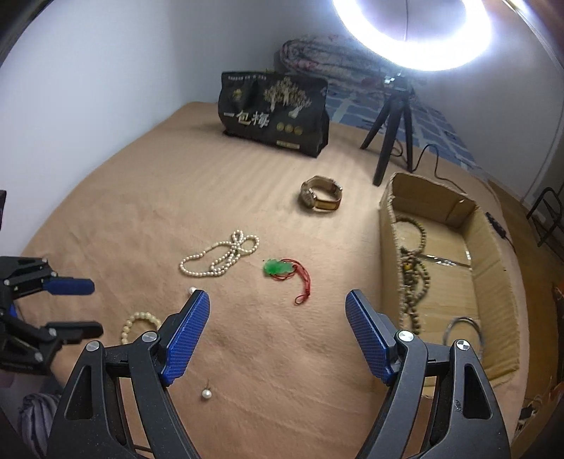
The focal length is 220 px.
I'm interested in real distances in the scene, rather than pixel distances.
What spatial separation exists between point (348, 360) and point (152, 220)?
29.7cm

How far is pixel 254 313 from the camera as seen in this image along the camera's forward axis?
0.646 ft

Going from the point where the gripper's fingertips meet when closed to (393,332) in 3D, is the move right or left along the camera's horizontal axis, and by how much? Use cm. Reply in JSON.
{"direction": "right", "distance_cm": 4.6}

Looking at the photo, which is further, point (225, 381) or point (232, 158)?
point (232, 158)

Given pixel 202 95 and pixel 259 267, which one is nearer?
pixel 259 267

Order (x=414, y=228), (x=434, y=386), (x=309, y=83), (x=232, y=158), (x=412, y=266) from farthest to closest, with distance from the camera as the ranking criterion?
(x=232, y=158)
(x=309, y=83)
(x=414, y=228)
(x=412, y=266)
(x=434, y=386)

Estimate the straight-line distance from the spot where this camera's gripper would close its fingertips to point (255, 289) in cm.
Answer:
8.9

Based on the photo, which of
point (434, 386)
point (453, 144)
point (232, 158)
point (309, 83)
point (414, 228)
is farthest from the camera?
point (453, 144)

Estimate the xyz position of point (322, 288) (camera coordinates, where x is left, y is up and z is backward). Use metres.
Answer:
(-0.046, -0.055, -0.214)

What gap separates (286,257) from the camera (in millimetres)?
238

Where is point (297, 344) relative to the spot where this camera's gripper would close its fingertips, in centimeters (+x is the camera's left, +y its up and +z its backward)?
(-1.7, -6.3, -4.9)

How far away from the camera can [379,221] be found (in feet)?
0.898

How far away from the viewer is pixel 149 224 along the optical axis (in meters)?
0.269

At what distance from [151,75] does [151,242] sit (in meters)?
0.510

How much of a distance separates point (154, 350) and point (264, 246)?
0.188 m

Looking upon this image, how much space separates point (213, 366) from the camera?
6.40 inches

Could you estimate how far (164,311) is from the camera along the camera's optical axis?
193 mm

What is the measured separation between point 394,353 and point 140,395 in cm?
8.7

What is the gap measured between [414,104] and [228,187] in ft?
4.138

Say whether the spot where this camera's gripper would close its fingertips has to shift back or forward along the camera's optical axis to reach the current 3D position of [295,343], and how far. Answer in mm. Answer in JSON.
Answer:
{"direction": "forward", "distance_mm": 50}

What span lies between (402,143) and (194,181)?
495 millimetres

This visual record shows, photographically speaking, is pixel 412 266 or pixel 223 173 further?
pixel 223 173

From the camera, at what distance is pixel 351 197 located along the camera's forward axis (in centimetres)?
30.6

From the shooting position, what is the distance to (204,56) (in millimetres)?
521

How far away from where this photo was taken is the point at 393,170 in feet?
1.214

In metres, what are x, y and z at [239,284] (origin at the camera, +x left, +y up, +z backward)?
(0.039, -0.051, -0.216)

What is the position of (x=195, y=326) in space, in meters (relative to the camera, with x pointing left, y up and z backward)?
(0.037, -0.041, -0.088)
